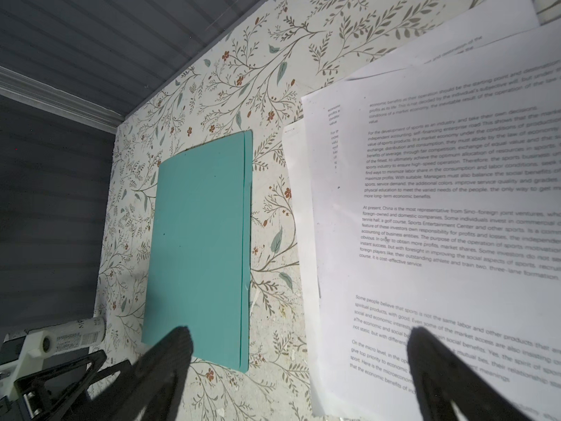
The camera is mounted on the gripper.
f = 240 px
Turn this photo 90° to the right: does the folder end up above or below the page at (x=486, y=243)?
Above
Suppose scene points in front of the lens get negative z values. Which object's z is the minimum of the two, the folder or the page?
The folder
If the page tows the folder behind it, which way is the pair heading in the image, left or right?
Right
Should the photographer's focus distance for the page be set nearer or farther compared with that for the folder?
Nearer
